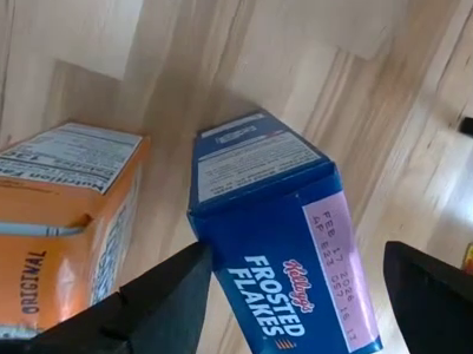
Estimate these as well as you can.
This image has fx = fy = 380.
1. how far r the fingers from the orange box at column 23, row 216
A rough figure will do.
7cm.
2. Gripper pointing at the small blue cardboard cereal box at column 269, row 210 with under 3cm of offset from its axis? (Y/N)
Y.
